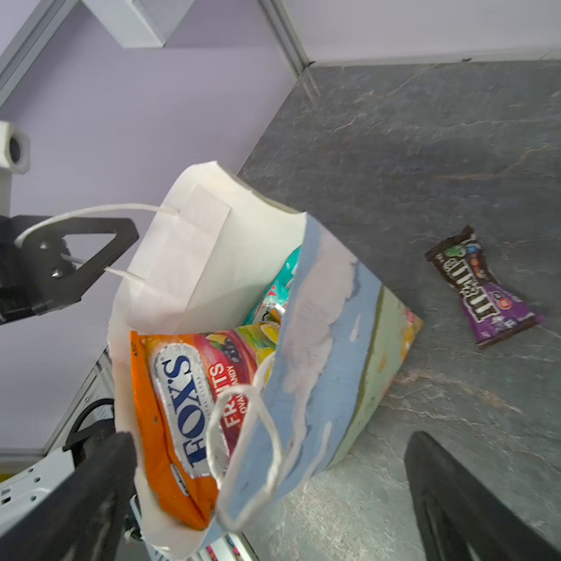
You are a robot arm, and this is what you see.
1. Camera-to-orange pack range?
23.7 cm
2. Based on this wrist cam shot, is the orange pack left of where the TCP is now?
yes
